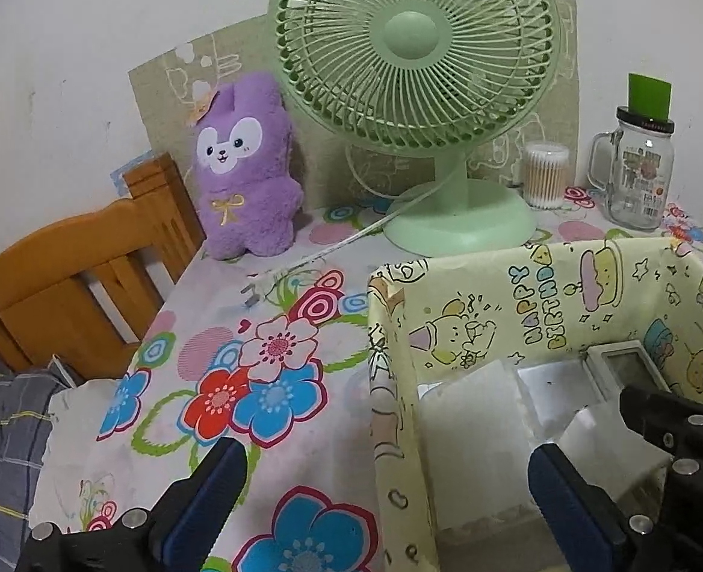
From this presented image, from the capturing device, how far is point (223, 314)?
356mm

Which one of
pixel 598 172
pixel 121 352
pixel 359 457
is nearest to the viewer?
pixel 359 457

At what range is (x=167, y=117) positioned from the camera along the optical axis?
438 millimetres

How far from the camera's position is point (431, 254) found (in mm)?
363

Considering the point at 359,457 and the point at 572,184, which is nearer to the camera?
the point at 359,457

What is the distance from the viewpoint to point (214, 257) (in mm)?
455

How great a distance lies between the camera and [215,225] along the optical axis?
41.9cm

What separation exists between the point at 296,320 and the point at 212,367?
8.5 cm

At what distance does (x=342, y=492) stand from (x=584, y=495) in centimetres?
15.3

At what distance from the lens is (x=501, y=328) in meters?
0.194

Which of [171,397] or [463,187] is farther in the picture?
[463,187]

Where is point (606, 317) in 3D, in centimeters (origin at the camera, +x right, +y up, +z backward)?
(15.6, -1.4, -18.9)

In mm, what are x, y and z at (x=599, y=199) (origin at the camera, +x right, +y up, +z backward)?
(329, 131, -412)

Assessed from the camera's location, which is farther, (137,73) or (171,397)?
(137,73)

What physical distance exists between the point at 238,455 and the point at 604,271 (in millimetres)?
202

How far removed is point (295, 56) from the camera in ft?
0.805

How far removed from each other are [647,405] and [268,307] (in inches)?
12.41

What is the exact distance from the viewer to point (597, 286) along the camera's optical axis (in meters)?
0.179

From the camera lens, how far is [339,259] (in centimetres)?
39.2

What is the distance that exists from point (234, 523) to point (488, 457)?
0.155m

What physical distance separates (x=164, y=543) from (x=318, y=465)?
0.522 feet

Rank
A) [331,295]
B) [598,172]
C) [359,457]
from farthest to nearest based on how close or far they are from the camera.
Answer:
[598,172] > [331,295] > [359,457]

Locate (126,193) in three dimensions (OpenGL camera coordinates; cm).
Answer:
(-35.7, 15.9, -50.0)
